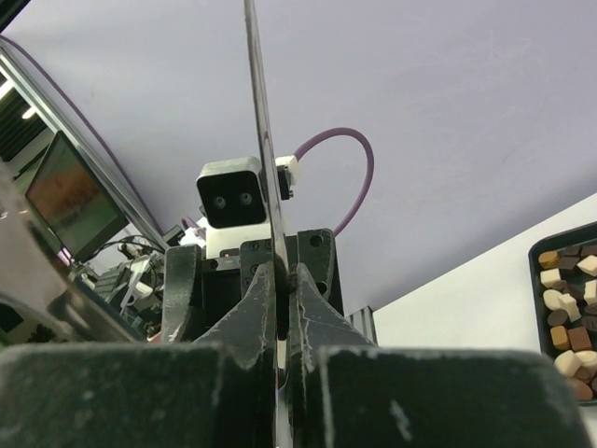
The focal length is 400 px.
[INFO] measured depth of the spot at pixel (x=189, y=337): 21.4 centimetres
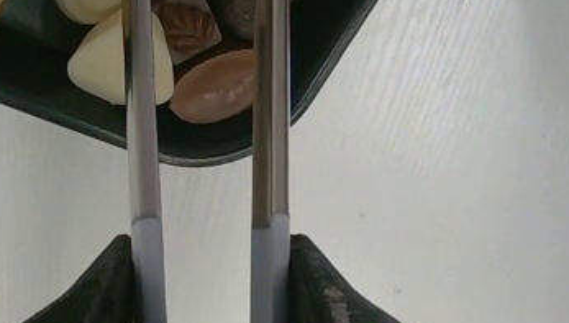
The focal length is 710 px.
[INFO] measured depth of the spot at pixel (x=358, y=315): 9.9 centimetres
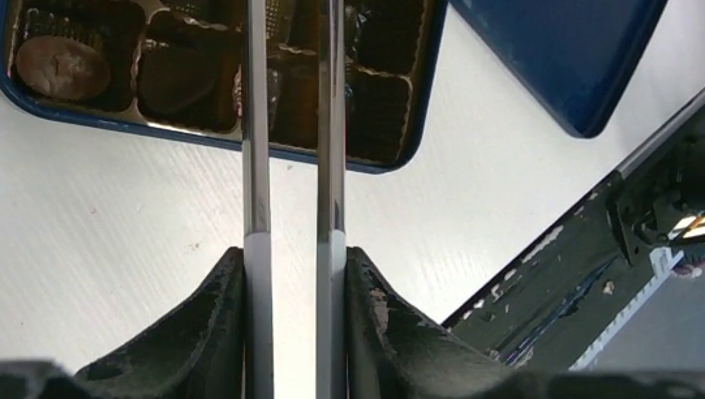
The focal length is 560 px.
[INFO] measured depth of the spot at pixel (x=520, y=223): 41.3 centimetres
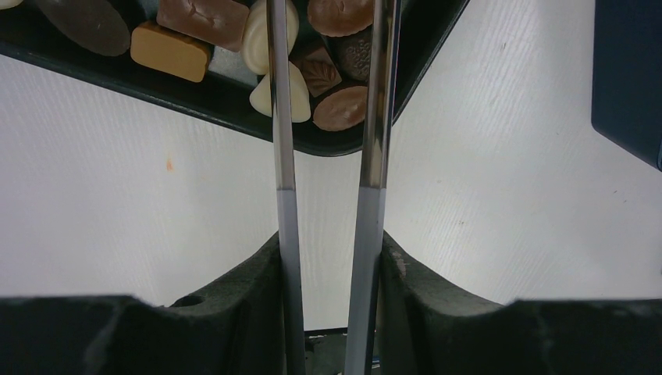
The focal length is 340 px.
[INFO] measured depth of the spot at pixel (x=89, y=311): 3.3 centimetres
